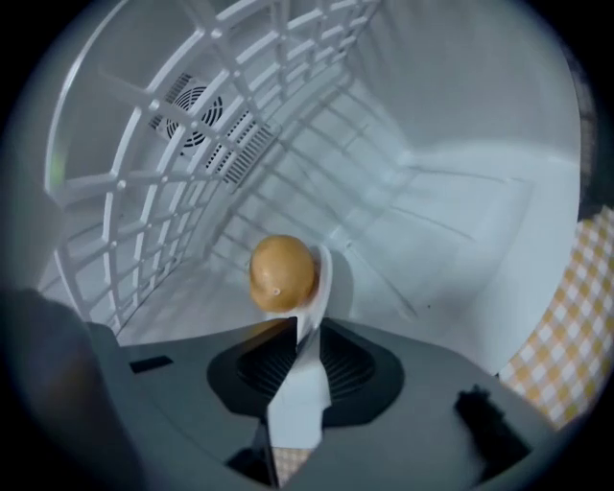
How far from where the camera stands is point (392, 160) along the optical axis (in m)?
0.168

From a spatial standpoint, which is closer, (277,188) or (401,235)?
(401,235)

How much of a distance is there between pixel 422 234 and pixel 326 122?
0.163m

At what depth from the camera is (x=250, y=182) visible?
16.3cm

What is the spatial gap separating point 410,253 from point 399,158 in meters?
0.150

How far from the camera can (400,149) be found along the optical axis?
162 mm

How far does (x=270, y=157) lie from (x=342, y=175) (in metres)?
0.092

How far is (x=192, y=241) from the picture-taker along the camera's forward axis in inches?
6.80

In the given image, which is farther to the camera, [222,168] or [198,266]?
[198,266]

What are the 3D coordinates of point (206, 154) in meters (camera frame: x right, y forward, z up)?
(-0.073, 0.081, 0.065)

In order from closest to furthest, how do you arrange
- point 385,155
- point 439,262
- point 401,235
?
point 439,262
point 401,235
point 385,155

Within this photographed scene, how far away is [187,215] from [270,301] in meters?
0.116

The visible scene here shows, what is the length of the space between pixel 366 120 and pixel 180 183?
0.699 ft

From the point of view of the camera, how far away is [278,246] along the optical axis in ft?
0.416

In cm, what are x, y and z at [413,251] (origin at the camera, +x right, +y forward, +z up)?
(8.5, 10.2, -0.5)

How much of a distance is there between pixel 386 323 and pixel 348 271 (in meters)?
0.067

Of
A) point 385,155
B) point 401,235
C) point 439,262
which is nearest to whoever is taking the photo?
point 439,262

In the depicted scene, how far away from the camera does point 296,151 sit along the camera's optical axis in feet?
0.510

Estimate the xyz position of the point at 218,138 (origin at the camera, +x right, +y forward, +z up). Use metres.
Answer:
(-0.063, 0.078, 0.074)

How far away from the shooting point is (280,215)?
7.24 inches

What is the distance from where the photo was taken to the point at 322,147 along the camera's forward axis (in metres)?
0.156

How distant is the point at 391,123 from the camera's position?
14.5 centimetres
